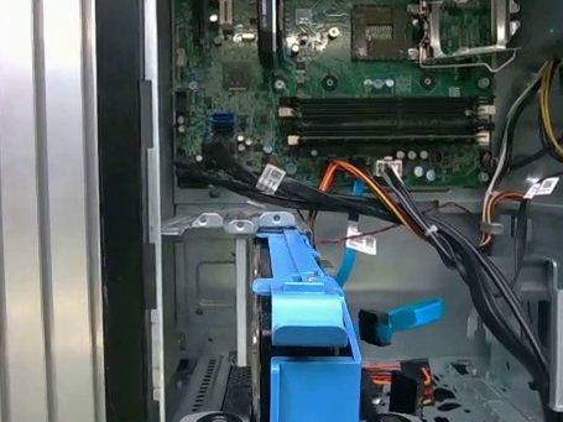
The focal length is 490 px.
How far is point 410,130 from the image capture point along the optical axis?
36.9 centimetres

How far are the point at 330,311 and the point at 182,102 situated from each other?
11.44 inches

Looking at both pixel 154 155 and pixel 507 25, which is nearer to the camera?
pixel 154 155

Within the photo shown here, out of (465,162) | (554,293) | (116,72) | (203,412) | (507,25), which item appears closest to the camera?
(116,72)

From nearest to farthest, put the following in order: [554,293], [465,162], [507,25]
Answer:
[554,293] → [507,25] → [465,162]

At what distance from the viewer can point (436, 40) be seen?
0.370 meters

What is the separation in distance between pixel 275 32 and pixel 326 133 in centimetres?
8.9

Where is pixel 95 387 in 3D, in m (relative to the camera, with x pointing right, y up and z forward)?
(-0.155, -0.148, 0.406)

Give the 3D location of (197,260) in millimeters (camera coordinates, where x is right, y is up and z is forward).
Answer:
(-68, -40, 396)

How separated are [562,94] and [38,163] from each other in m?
0.423

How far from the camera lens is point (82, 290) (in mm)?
400

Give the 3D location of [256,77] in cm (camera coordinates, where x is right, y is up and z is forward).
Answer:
(-1.9, 10.2, 37.4)

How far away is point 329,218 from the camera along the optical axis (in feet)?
1.105

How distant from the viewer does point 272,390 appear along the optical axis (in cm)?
11.1

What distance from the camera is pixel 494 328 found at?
0.284 metres

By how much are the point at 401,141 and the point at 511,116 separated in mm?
86

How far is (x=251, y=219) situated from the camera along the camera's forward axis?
0.244m

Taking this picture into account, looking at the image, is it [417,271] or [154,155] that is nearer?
[154,155]

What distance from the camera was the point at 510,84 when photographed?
387 millimetres

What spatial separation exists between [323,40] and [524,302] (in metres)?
0.260

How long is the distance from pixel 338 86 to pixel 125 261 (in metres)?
0.225

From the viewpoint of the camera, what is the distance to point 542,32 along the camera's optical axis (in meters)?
0.322
